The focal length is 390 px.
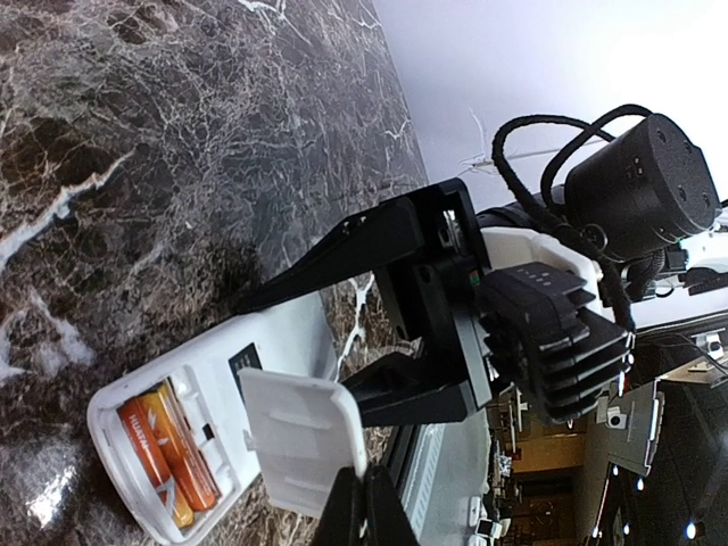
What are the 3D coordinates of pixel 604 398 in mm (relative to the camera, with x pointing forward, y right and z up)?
(758, 589, -292)

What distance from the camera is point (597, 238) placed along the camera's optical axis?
154 millimetres

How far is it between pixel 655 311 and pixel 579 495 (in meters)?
4.597

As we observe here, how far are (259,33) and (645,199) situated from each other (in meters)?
0.230

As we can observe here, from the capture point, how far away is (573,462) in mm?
3709

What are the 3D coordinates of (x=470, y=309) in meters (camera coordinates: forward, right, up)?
(0.154, 0.047, -0.014)

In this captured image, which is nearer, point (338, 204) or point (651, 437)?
point (338, 204)

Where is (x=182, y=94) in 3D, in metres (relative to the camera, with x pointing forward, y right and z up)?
(0.144, -0.073, 0.077)

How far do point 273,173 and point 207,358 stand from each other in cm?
11.9

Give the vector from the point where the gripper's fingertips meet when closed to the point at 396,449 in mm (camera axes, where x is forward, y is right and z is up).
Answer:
(211, 33, -93)

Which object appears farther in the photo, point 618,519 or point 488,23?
point 618,519

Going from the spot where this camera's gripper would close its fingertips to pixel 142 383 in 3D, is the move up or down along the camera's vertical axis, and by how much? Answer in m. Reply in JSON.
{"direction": "up", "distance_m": 0.024}

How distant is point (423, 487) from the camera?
13.39 inches

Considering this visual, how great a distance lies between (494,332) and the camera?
0.387 ft

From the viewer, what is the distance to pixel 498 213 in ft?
0.618

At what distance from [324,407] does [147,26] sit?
0.160 m

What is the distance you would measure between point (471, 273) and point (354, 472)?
3.84 inches

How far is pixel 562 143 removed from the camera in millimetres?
609

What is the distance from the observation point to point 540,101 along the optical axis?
1.936 feet

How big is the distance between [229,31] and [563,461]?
4.955 meters

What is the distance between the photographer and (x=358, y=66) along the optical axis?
0.386 metres

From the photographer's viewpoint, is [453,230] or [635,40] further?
[635,40]

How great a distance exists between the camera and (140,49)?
0.398ft

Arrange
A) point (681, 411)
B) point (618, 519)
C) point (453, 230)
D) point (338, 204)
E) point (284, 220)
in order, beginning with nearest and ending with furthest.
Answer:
point (453, 230)
point (284, 220)
point (338, 204)
point (681, 411)
point (618, 519)

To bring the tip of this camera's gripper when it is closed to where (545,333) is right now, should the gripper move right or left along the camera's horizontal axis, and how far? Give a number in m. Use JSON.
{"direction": "right", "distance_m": 0.040}

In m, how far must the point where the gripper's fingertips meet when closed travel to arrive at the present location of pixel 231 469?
0.051

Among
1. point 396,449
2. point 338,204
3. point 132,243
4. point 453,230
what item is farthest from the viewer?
point 396,449
